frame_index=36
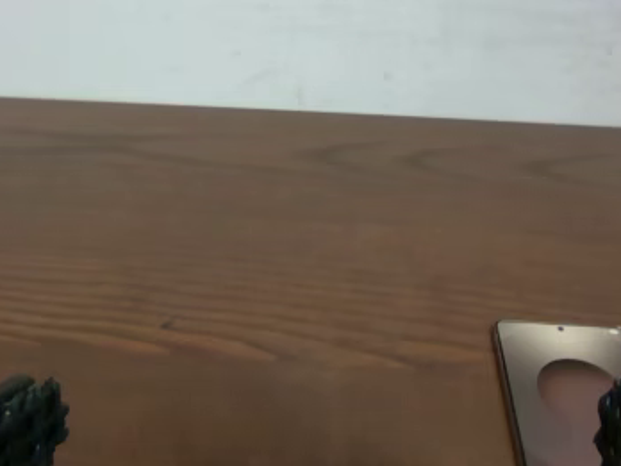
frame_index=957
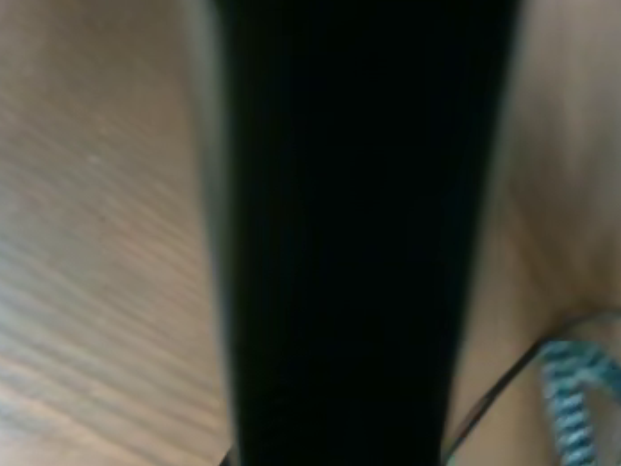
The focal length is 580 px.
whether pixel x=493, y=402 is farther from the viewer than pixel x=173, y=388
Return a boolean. true
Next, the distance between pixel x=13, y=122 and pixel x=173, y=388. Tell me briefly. I'd say 0.124 m.
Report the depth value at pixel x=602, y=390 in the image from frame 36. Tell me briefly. The camera is 0.302 m from pixel x=602, y=390 in the image from frame 36.
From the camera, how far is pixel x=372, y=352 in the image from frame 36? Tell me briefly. 0.329 m from the camera.
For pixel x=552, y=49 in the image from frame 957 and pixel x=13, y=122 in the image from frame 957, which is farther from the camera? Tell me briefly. It would be pixel x=552, y=49 in the image from frame 957.
